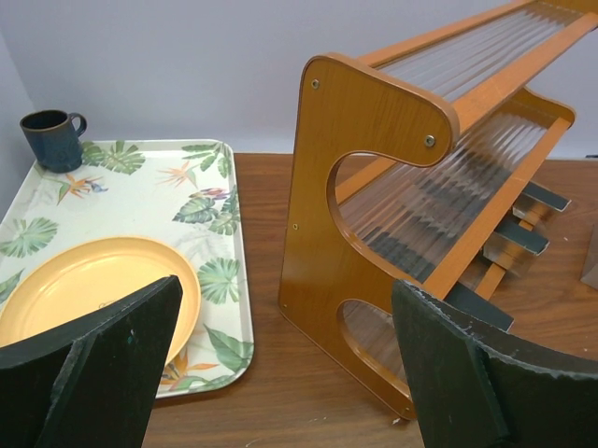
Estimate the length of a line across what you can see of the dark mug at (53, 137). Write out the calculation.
Actual size ≈ 9.3 cm
Endpoints: (53, 110), (53, 171)
Apparent size = 171 − 110 = 61 px
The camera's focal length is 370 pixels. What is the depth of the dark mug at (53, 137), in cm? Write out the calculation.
Distance = focal length × actual size ÷ apparent size = 370 × 9.3 ÷ 61 = 56.4 cm
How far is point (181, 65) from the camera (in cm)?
58.5
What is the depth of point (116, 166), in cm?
59.7
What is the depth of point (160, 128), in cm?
65.8
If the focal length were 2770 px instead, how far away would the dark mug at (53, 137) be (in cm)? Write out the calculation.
Distance = focal length × actual size ÷ apparent size = 2770 × 9.3 ÷ 61 = 422.3 cm
